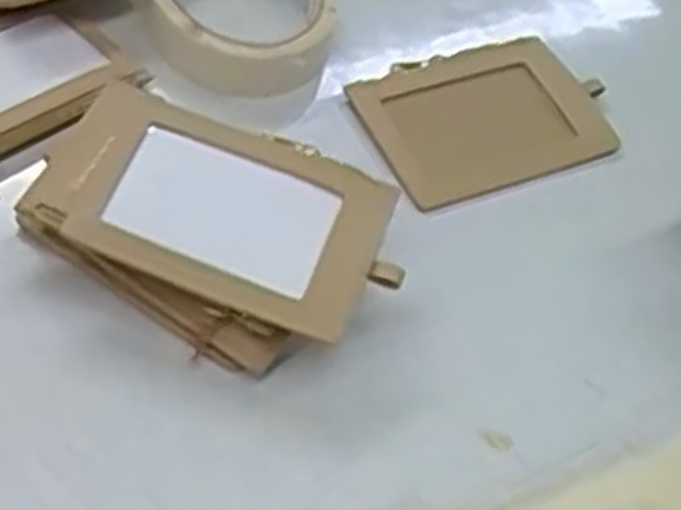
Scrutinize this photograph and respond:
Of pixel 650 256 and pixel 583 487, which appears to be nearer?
pixel 583 487

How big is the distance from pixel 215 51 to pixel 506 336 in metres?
0.181

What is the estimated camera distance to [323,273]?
1.304ft

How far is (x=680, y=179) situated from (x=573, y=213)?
0.183ft

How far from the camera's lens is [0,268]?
0.414m

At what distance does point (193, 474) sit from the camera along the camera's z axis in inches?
15.07

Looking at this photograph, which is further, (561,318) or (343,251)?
(561,318)

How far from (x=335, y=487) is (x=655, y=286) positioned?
17.5 cm

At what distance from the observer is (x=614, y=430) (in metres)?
0.428

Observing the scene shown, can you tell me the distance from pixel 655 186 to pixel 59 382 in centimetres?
28.2

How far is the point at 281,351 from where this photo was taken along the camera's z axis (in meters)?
0.413

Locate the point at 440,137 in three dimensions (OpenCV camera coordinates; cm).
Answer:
(4.5, -5.3, 49.9)

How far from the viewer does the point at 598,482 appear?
41.3cm

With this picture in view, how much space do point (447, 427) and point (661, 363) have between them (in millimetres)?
98

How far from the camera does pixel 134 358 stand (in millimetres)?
403

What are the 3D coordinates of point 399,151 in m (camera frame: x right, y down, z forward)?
(0.026, -0.046, 0.489)

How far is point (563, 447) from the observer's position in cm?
41.9

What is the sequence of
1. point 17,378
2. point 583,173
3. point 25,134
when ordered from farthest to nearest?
point 583,173 → point 25,134 → point 17,378

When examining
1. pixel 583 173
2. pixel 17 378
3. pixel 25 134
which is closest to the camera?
pixel 17 378

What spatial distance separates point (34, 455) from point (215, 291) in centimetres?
8.6

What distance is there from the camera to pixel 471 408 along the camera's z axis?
42.1 centimetres

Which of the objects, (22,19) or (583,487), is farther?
(22,19)

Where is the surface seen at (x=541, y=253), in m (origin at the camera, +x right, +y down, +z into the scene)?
(0.085, -0.001, 0.478)
